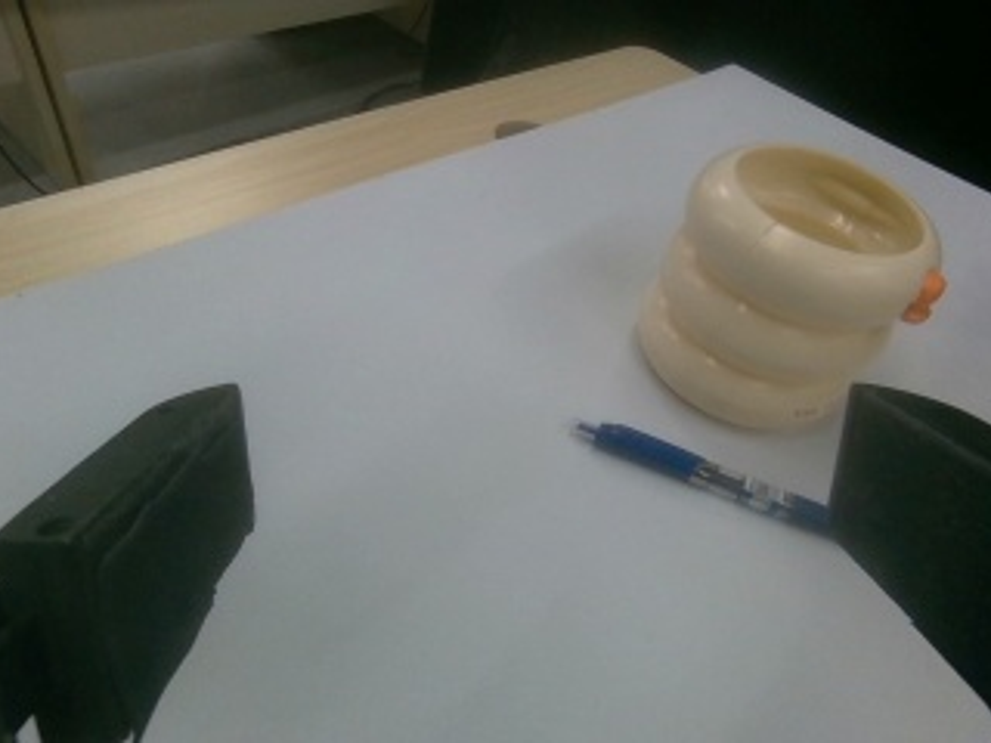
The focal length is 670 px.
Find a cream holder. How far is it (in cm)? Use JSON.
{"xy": [800, 264], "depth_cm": 24.8}
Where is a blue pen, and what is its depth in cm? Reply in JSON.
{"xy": [614, 441], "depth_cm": 28.7}
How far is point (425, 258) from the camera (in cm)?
36.3
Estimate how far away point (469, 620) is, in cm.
23.4
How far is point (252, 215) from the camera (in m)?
0.400
